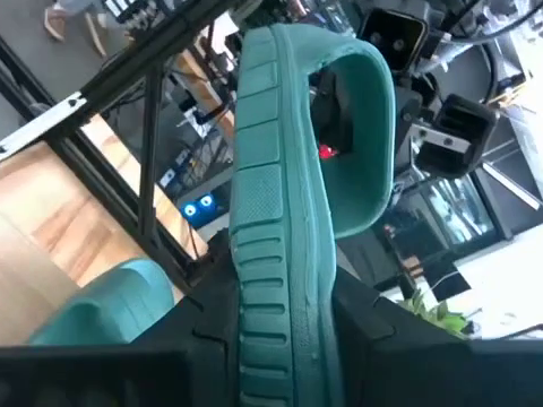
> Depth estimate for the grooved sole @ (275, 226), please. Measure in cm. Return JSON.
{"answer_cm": 8.5}
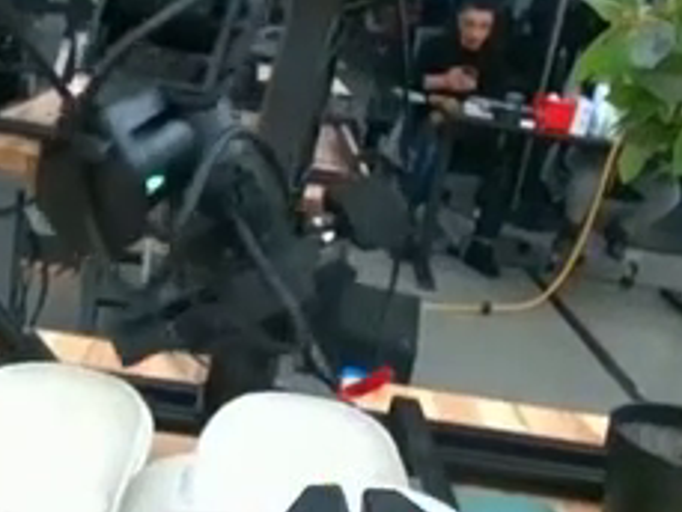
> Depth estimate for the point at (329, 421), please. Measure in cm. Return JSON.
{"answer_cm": 37.3}
